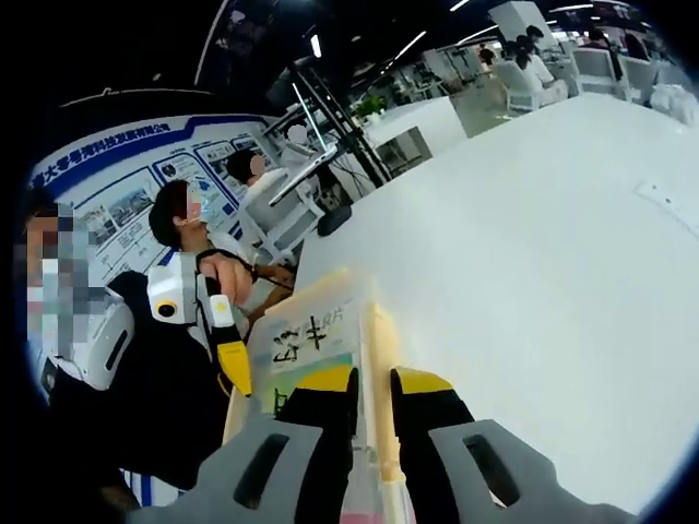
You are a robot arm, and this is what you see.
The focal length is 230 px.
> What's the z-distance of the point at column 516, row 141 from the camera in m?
0.393 m, roughly.
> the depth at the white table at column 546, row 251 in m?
Approximately 0.199 m.
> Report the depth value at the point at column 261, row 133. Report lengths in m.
Depth: 3.655 m.
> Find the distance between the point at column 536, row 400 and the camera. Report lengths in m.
It's 0.119 m away.
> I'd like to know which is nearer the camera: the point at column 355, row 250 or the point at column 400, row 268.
Closer: the point at column 400, row 268
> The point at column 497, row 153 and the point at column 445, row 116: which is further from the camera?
The point at column 445, row 116, I'd say.
